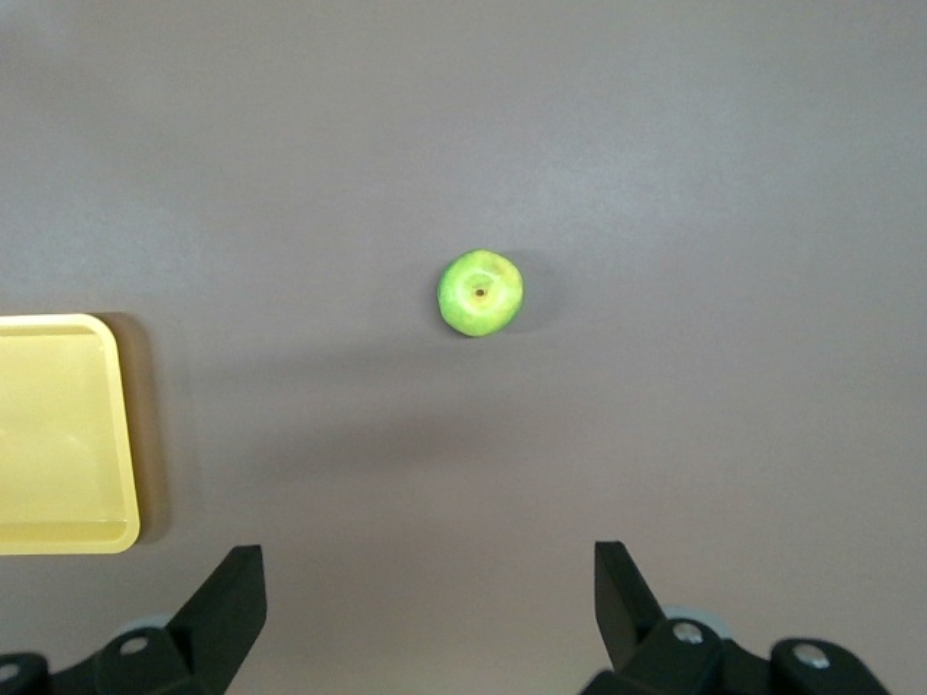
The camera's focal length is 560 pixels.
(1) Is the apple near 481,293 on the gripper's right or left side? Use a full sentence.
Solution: To line up with the apple near 481,293, the gripper must shift right.
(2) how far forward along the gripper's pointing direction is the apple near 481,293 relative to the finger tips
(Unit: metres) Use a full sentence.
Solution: The forward distance from the fingertips along the approach axis to the apple near 481,293 is 0.351 meters.
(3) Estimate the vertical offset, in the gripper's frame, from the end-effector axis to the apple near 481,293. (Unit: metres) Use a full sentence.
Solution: In the wrist view, the vertical jog that puts the tool tip in line with the apple near 481,293 is 0.070 meters up.
